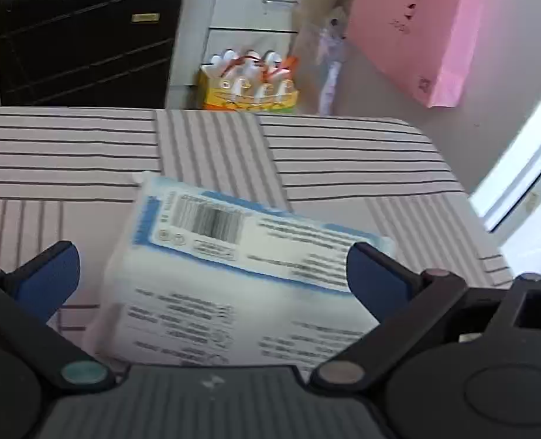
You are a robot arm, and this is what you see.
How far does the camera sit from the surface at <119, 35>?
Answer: 66.3 centimeters.
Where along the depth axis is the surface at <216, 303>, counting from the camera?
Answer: 17.3 centimeters.
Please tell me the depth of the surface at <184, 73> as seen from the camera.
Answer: 105.1 centimeters.
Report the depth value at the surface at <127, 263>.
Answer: 17.1 centimeters.
